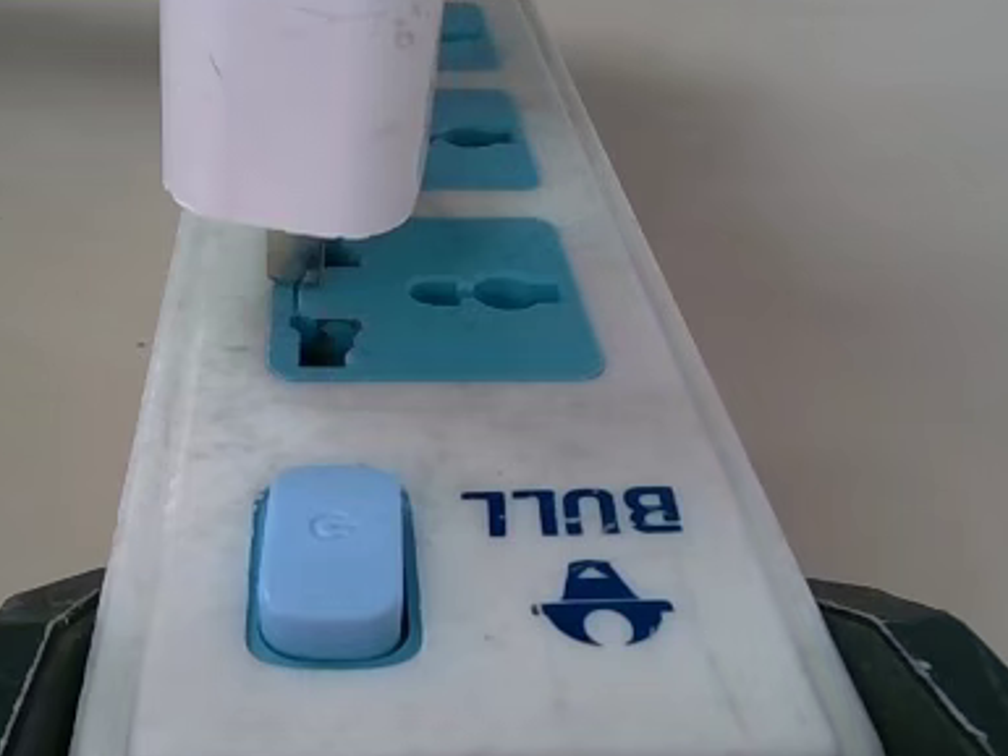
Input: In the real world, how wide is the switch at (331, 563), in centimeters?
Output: ~1.1 cm
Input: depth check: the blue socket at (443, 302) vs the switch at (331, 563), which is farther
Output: the blue socket
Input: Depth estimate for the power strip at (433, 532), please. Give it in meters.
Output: ~0.081 m
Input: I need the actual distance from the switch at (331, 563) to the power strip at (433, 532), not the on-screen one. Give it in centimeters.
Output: ~1.0 cm
